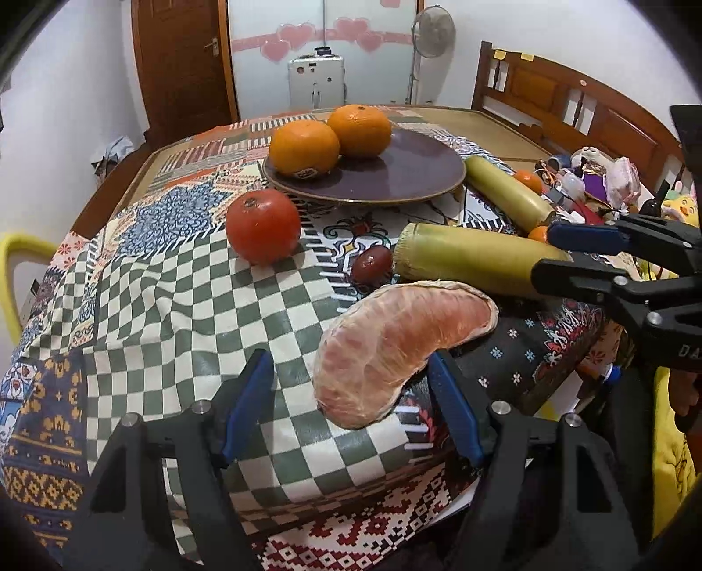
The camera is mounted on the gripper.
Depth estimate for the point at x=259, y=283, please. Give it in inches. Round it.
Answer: 6 in
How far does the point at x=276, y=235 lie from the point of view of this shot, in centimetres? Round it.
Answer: 15 cm
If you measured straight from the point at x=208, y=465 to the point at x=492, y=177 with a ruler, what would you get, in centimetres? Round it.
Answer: 28 cm
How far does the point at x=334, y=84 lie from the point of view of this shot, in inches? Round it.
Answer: 54 in
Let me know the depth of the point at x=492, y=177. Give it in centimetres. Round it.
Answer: 21 cm
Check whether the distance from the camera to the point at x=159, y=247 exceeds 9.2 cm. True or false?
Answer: True
